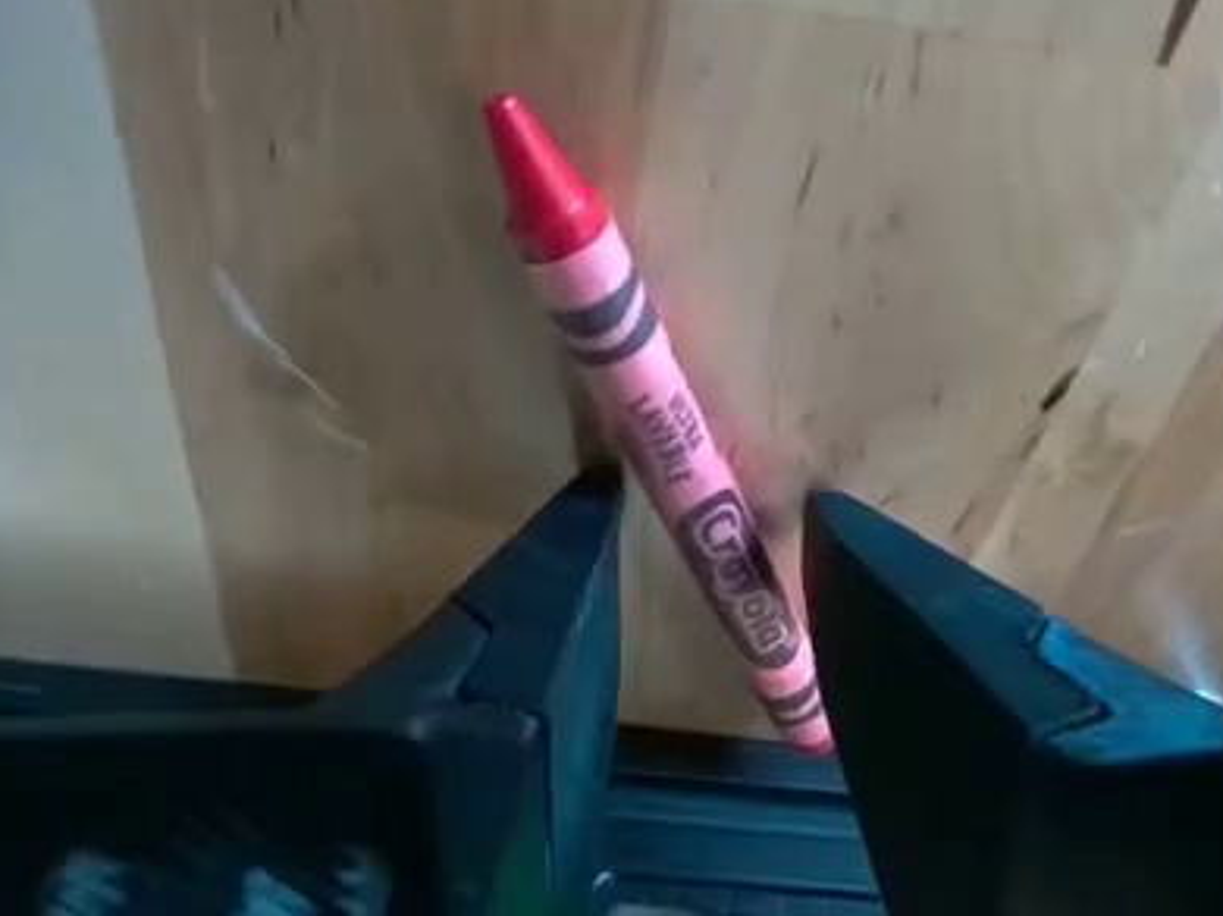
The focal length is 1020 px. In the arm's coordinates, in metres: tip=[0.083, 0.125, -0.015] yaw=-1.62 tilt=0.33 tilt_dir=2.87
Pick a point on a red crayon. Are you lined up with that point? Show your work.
Red crayon: at (635, 384)
Spot straight below the gripper: (734, 526)
Gap right in the image ≈ -0.010 m
Gap up in the image ≈ 0.023 m
Image right, in the arm's axes = (cos(yaw), sin(yaw)) = (cos(-1.62), sin(-1.62)) = (-0.049, -0.999)
Image up, in the arm's axes = (-sin(yaw), cos(yaw)) = (0.999, -0.049)
Move = gap right × image right + gap up × image up = -0.010 × (-0.049, -0.999) + 0.023 × (0.999, -0.049) = (0.023, 0.009) m
Target = tip + move = (0.083, 0.125) + (0.023, 0.009) = (0.106, 0.134) m
Distance to move = √(0.023² + 0.009²) = 0.025 m
Lined up (within 0.02 m)? 0.025 ≥ 0.02, so no
